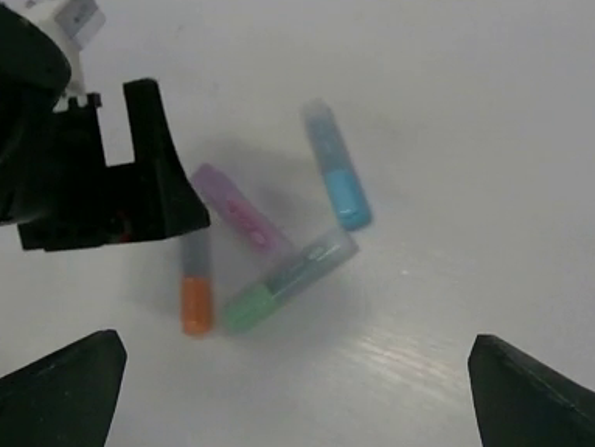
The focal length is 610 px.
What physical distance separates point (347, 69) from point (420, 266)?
0.19 m

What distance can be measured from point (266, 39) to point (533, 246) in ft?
1.02

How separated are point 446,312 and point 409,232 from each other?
69 mm

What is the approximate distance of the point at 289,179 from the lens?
51.4cm

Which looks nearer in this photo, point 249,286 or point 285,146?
point 249,286

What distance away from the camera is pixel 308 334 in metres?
0.46

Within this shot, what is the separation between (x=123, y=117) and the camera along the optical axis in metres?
0.61

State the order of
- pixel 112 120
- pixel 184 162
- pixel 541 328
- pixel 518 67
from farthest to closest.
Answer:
pixel 112 120
pixel 184 162
pixel 518 67
pixel 541 328

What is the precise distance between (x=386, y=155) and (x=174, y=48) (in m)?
0.26

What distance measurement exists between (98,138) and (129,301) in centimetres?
18.8

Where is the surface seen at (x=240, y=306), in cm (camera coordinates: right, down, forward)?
(-4.5, 6.6, 48.2)

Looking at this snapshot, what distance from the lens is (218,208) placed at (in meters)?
0.52

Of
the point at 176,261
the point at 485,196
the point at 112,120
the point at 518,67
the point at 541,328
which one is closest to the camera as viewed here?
the point at 541,328

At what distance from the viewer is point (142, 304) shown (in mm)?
523

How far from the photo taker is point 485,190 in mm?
451

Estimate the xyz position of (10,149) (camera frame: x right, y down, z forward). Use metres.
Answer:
(-0.139, -0.035, 0.301)

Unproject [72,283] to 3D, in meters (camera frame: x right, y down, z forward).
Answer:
(-0.206, 0.055, 0.559)

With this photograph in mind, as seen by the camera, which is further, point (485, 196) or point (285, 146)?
point (285, 146)

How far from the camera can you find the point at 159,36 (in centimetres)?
63.1

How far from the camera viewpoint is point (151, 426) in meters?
0.48

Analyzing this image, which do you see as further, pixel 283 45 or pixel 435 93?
pixel 283 45

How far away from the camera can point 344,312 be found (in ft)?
1.50

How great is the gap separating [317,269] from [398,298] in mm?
68
